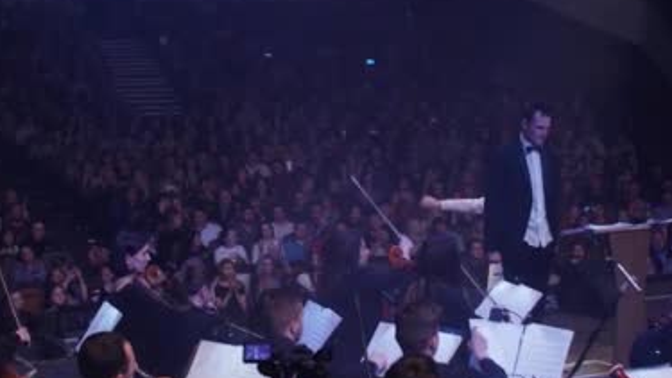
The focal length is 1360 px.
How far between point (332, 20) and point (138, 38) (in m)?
3.44

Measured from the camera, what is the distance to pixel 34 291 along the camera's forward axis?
1034cm

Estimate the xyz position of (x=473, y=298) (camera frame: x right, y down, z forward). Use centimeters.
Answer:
(83, 66, 817)

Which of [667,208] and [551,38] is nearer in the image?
[667,208]

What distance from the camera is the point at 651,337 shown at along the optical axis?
5.86m

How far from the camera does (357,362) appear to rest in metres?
6.64

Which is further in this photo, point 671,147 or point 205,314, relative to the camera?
point 671,147

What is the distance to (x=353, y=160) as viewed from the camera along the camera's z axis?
1557cm

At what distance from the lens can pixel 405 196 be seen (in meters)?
12.8

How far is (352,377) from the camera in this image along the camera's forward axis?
6.53 meters

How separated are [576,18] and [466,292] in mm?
11494

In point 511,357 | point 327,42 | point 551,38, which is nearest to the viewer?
point 511,357

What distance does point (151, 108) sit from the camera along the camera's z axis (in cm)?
2179

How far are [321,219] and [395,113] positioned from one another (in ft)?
17.1

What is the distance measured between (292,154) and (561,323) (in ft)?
20.7

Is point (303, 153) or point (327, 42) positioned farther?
point (327, 42)

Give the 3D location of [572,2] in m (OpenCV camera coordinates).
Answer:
(3.29, -2.59, 18.73)

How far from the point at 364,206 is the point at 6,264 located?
336 centimetres

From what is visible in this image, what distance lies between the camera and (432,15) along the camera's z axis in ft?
74.1

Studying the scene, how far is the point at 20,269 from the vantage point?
462 inches

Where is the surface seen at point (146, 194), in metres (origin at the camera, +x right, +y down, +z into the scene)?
(-1.99, 0.06, 14.22)

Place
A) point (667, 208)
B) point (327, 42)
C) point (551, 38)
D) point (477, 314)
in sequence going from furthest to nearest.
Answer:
point (327, 42)
point (551, 38)
point (667, 208)
point (477, 314)

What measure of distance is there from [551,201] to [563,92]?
12.0m
